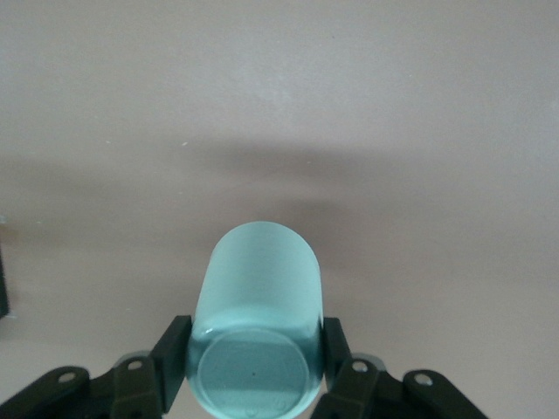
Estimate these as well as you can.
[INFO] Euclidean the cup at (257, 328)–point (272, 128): 28.5 cm
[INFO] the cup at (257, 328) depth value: 12.6 cm
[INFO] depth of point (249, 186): 39.4 cm
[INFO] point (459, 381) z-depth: 46.5 cm
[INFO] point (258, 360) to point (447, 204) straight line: 34.3 cm
